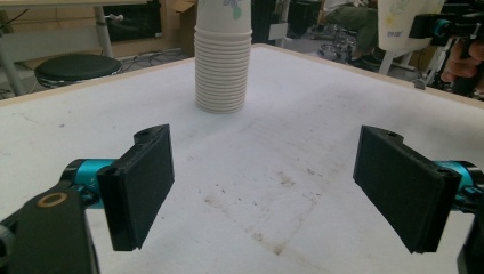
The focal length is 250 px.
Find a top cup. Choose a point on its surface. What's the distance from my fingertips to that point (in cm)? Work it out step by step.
Where the fingertips would meet: at (263, 153), depth ≈ 11.4 cm
Top cup: at (223, 14), depth ≈ 27.5 cm
Forward = object depth − fingertip depth = 27.5 − 11.4 = 16.1 cm
Right of the fingertips ≈ -3.1 cm
Down from the fingertips ≈ -14.4 cm
Distance = √(forward² + right² + down²) = √(16.1² + (-3.1)² + (-14.4)²) = 21.8 cm
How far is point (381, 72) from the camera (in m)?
2.437
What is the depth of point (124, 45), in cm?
241.1
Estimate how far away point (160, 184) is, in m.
0.092
